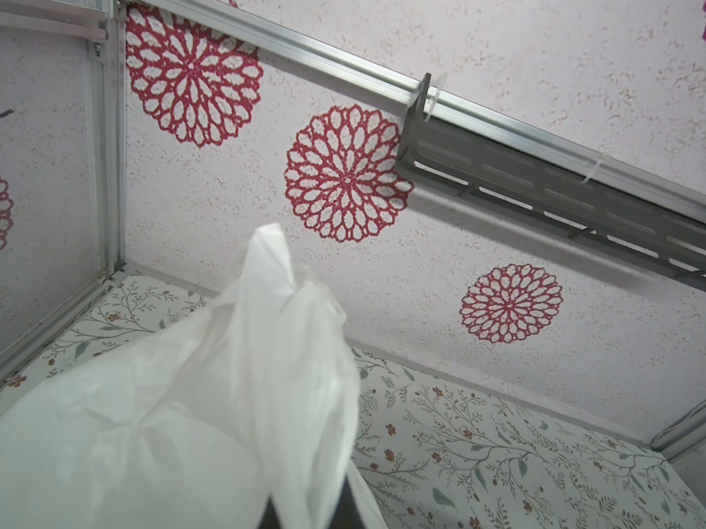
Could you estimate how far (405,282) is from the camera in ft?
1.957

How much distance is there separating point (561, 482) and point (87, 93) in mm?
924

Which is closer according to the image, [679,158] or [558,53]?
[558,53]

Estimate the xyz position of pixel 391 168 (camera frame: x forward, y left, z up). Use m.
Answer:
(0.494, -0.055, 0.142)

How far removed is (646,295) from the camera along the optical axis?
601mm

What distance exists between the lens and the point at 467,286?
1.969ft

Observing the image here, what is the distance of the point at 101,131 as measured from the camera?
428mm

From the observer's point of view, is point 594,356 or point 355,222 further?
point 594,356

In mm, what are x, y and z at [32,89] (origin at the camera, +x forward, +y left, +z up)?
(321, 385, 198)

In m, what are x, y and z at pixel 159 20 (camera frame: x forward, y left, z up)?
(0.391, 0.266, 0.317)

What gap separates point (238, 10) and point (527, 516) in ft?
2.490

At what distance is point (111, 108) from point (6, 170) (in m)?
0.159

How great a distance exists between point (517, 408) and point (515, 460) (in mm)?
121

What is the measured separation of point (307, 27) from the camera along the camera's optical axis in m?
0.401

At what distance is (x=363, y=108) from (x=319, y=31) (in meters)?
0.108

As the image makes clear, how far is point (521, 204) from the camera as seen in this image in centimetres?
42.9

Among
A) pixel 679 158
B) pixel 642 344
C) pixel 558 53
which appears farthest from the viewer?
pixel 642 344

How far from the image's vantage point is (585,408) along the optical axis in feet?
2.407

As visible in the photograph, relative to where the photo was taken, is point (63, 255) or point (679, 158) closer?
point (63, 255)

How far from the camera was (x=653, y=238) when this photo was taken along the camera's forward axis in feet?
1.504

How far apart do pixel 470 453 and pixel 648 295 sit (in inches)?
15.63

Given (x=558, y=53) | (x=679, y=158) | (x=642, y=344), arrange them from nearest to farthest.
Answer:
(x=558, y=53), (x=679, y=158), (x=642, y=344)

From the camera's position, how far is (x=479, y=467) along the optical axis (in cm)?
51.4
